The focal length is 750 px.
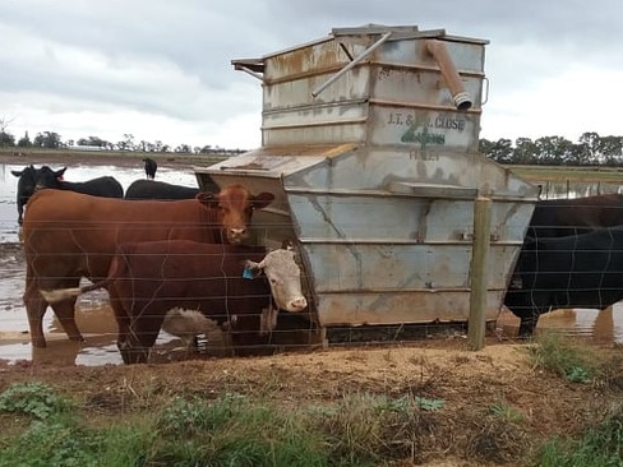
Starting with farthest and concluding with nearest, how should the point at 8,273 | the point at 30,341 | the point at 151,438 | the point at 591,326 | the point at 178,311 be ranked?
the point at 8,273, the point at 591,326, the point at 30,341, the point at 178,311, the point at 151,438

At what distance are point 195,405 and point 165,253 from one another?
300 cm

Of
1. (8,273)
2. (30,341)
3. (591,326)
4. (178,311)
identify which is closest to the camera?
(178,311)

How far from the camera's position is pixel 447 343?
7.45 m

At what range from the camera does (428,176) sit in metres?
7.78

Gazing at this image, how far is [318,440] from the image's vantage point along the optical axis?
13.9ft

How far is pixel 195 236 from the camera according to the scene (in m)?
8.74

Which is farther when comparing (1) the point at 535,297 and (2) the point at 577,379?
(1) the point at 535,297

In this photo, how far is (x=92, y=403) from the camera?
4.95m

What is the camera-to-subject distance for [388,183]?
754cm

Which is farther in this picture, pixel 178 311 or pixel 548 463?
pixel 178 311

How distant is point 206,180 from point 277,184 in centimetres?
245

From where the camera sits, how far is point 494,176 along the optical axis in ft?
26.6

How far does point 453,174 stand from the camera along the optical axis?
790 cm

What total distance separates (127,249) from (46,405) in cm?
269

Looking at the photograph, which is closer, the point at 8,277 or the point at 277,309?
the point at 277,309

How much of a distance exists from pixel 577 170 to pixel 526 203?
72.5 metres

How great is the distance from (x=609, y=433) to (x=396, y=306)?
3388mm

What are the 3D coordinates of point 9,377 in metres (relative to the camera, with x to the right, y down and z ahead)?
(-2.26, 1.08, 5.60)

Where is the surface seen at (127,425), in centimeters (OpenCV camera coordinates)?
(-106, 111, 431)

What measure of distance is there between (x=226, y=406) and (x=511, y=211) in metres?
4.80

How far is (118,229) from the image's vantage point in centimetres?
864

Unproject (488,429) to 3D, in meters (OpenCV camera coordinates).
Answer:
(1.10, 1.22, 4.66)
